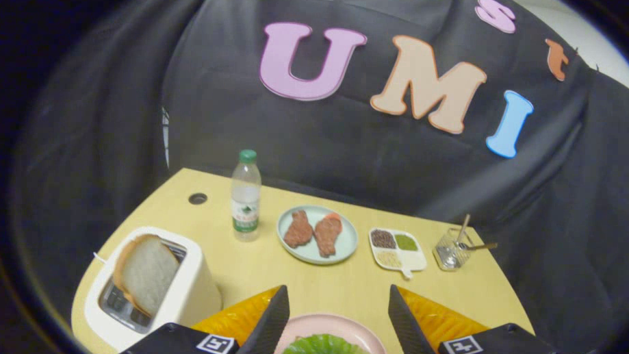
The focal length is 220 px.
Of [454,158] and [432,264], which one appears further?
[454,158]

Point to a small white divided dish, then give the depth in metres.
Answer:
[410,260], 0.515 metres

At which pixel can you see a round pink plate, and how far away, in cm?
[363, 335], 28.8 cm

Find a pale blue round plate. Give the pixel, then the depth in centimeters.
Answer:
[348, 242], 55.1 centimeters

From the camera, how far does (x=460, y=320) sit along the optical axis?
0.069m

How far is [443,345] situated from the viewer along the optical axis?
0.164 ft

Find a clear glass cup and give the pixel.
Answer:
(452, 252)

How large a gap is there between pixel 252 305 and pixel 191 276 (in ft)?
0.536

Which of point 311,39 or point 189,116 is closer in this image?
point 311,39

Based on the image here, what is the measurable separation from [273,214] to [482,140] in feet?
2.639

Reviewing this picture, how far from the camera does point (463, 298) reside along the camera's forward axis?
0.403m

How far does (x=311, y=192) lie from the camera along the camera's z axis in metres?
0.850

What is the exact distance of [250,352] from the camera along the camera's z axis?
2.42 inches

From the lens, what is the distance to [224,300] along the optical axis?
0.335 m

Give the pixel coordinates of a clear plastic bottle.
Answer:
(246,196)

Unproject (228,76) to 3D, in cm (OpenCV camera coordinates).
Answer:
(-30.9, -40.3, 66.4)

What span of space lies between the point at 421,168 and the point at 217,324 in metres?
0.822

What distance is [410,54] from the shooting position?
0.578m

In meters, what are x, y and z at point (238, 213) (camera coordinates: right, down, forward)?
(-0.162, 0.082, 0.449)

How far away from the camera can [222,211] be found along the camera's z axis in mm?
583

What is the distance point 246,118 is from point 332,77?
323mm

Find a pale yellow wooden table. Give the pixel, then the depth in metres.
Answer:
(344, 283), 0.437 metres

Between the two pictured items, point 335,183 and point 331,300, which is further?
point 335,183
